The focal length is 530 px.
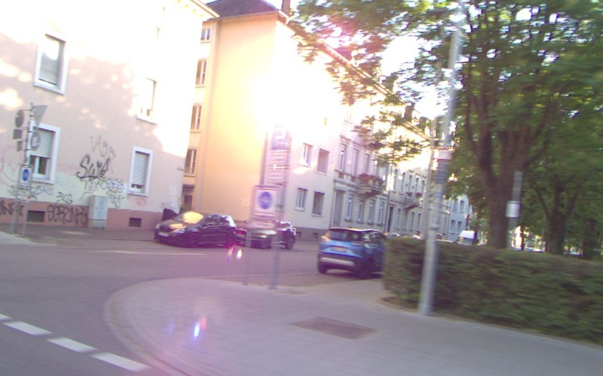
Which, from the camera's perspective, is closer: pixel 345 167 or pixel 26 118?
pixel 26 118

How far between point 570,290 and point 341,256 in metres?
7.70

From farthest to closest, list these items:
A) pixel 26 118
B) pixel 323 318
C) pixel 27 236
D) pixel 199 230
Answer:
pixel 199 230 > pixel 26 118 > pixel 27 236 > pixel 323 318

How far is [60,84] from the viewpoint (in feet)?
64.7

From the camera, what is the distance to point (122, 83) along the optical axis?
893 inches

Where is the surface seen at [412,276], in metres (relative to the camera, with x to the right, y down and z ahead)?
(2.18, 1.72, 10.79)

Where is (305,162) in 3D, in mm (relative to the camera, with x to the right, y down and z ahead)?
(219, -1647, 36866)

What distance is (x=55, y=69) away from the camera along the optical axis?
64.1ft

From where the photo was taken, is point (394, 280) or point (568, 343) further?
point (394, 280)

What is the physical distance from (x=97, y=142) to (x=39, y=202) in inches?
146

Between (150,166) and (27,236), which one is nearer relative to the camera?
(27,236)

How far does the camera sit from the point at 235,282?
12174 mm

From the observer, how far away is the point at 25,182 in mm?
15650

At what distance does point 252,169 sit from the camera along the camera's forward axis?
32.0m

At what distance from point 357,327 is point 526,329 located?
10.4 feet

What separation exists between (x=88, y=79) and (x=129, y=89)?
8.02 ft

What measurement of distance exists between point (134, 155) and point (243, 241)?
6.43 meters

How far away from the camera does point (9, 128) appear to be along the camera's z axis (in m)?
17.7

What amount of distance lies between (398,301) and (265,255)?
38.5 ft

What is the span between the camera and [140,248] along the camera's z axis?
1807 centimetres

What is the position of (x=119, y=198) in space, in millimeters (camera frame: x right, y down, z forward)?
(-8170, 466, 22895)

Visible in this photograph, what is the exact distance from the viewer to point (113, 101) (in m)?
22.2

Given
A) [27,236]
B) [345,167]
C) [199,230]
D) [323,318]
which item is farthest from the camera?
[345,167]
